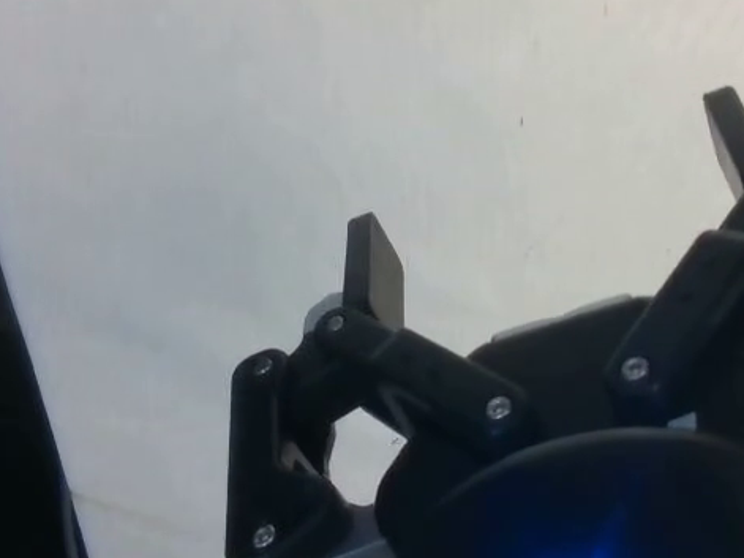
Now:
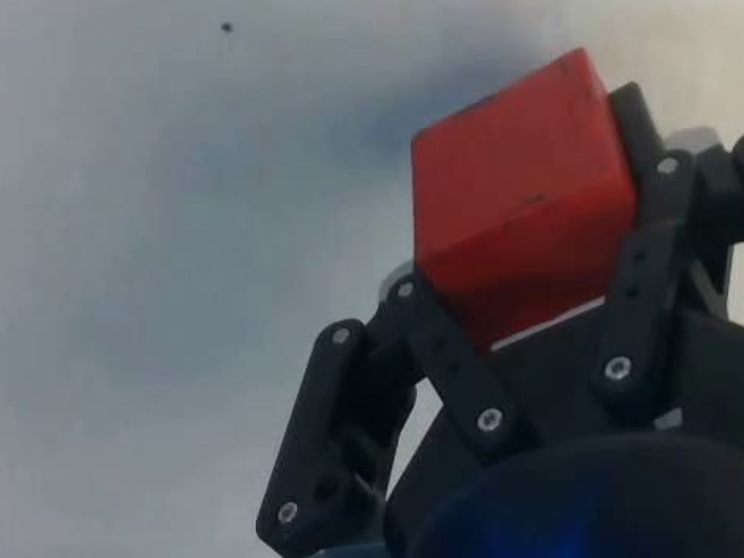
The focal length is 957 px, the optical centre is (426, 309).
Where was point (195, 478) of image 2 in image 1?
[202, 205]
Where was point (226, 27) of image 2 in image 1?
out of view
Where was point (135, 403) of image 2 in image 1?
[162, 119]
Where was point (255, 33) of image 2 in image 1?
out of view
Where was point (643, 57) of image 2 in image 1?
out of view
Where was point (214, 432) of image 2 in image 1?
[222, 154]
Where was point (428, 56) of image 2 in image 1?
out of view
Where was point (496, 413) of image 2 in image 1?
moved
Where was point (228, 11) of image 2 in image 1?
out of view
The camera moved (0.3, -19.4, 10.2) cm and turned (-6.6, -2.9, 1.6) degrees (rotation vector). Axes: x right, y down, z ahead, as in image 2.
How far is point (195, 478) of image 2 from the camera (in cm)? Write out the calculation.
Match in image 1: (202, 205)
Lens distortion: small
With the camera's turn undone = (202, 205) rotated by (6.6, 2.9, -1.6) degrees = (244, 99)
Parallax in y = 99 - 478 = -379 px
Pixels from centre = 99 - 309 = -210 px
Depth = (focal length * move down - pixels from centre * move ahead) / parallax = (957 * (-19.4) - (-210) * 10.2) / (-379) = (-18565.8 - (-2142)) / (-379) = -16423.8 / (-379) = 43.3 cm
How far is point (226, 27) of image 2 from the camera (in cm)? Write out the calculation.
Match in image 1: out of view, so can't triangulate
Depth ≈ 27.8 cm
